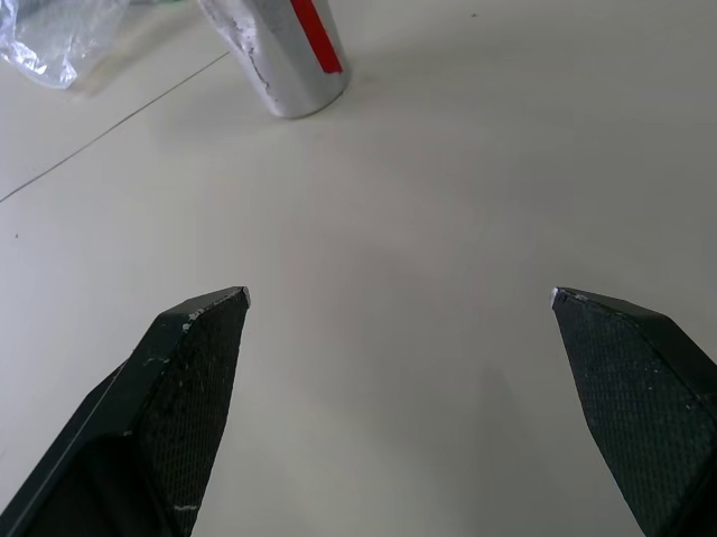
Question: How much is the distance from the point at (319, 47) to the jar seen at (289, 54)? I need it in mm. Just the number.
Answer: 15

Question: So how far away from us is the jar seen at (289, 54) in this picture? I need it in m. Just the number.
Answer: 0.205

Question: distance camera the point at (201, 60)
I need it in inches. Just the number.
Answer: 11.4

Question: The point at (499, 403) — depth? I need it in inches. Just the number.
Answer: 4.1

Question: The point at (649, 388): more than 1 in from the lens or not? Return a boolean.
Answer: true

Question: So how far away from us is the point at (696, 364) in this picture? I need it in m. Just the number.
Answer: 0.065

